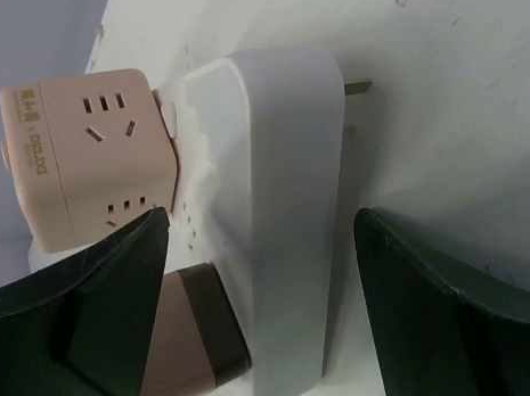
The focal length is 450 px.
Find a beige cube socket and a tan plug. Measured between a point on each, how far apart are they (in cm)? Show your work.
Beige cube socket: pixel (91, 161), depth ≈ 16.2 cm
Tan plug: pixel (194, 343), depth ≈ 14.5 cm
Gap across the image ≈ 7.2 cm
Depth gap = 16.2 − 14.5 = 1.7 cm
Straight-line distance = √(gap across the image² + depth gap²) = √(7.2² + 1.7²) = 7.4 cm
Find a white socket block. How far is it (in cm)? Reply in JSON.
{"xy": [274, 229], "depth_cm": 13.0}
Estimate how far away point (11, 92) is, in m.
0.17
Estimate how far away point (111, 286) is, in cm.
9.5
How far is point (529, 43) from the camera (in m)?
0.10
